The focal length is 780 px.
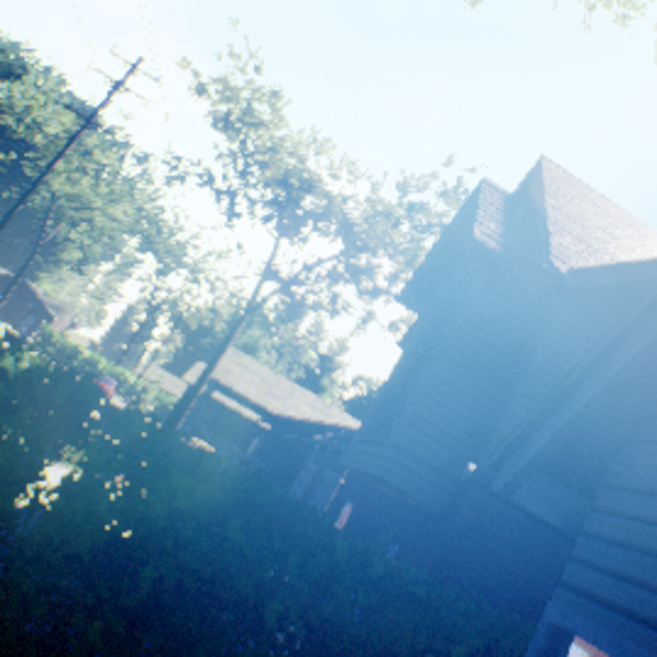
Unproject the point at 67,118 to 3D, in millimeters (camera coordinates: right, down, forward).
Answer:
(-24477, -20803, 79814)

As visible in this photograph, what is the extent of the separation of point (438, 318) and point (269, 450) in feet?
123

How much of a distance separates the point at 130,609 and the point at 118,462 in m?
1.22

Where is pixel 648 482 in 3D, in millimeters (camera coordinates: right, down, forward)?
(1959, 932, 4632)

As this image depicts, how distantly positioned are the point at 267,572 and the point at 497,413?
18.1 ft

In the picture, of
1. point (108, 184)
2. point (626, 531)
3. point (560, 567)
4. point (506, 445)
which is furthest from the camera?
point (108, 184)

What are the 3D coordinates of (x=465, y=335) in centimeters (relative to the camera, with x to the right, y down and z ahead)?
(224, 10, 1233)

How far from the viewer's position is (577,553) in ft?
16.6

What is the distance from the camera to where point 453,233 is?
50.7 feet

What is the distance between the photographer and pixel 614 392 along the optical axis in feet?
15.2

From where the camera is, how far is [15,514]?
821 cm

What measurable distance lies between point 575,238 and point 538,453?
942 cm

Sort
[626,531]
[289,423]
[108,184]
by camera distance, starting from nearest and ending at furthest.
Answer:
[626,531] < [289,423] < [108,184]

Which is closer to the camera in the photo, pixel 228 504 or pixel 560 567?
pixel 228 504

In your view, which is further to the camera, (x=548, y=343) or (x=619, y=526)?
(x=548, y=343)

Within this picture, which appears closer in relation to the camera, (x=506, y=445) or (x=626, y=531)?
(x=626, y=531)

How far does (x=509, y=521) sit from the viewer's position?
11.5 meters

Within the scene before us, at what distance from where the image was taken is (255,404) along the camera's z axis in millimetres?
46148

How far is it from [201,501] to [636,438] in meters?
4.32

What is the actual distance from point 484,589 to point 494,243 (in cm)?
509

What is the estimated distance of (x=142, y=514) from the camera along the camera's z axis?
7.75 m

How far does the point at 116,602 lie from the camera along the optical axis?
7.64 m

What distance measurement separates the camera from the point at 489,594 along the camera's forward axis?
11.4 meters
